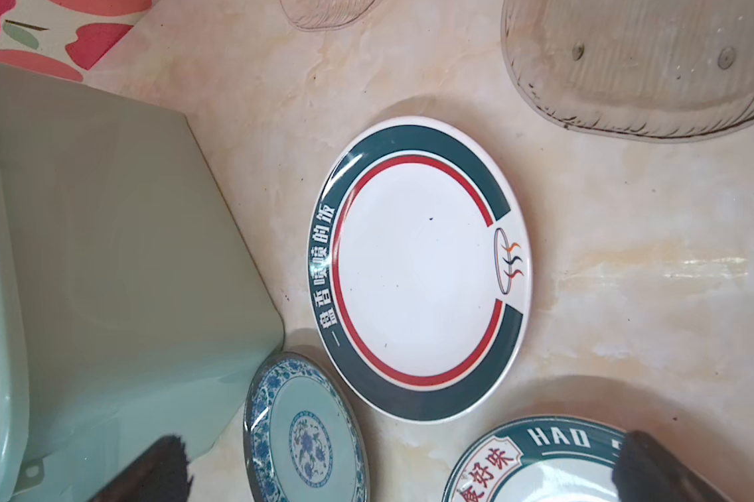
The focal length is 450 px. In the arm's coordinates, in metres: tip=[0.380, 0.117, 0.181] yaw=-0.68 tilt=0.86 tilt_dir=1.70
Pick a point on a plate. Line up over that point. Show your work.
Plate: pixel (417, 229)
Where the gripper would land: (610, 335)
Offset right in the picture ≈ -0.119 m
Offset up in the picture ≈ 0.053 m
Picture right, in the arm's axes = (cos(yaw), sin(yaw)) = (cos(-0.68), sin(-0.68)) = (0.778, -0.629)
Picture up, in the arm's axes = (-sin(yaw), cos(yaw)) = (0.629, 0.778)
Move = offset right × picture right + offset up × picture up = -0.119 × (0.778, -0.629) + 0.053 × (0.629, 0.778) = (-0.059, 0.116) m
Target = tip + move = (0.380, 0.117) + (-0.059, 0.116) = (0.321, 0.233) m
Distance to move = √((-0.059)² + 0.116²) = 0.130 m
Lined up before moving (within 0.02 m)? 0.130 ≥ 0.02, so no
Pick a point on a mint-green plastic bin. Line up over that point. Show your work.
Mint-green plastic bin: pixel (108, 325)
Where the gripper would land: (610, 335)
Offset right in the picture ≈ -0.266 m
Offset up in the picture ≈ -0.005 m, ignoring height (the point only appears above the landing spot because of the viewpoint)
Picture right, in the arm's axes = (cos(yaw), sin(yaw)) = (cos(-0.68), sin(-0.68)) = (0.778, -0.629)
Picture up, in the arm's axes = (-sin(yaw), cos(yaw)) = (0.629, 0.778)
Move = offset right × picture right + offset up × picture up = -0.266 × (0.778, -0.629) + (-0.005) × (0.629, 0.778) = (-0.210, 0.163) m
Target = tip + move = (0.380, 0.117) + (-0.210, 0.163) = (0.170, 0.280) m
Distance to move = √((-0.210)² + 0.163²) = 0.266 m
Lined up before moving (within 0.02 m)? 0.266 ≥ 0.02, so no
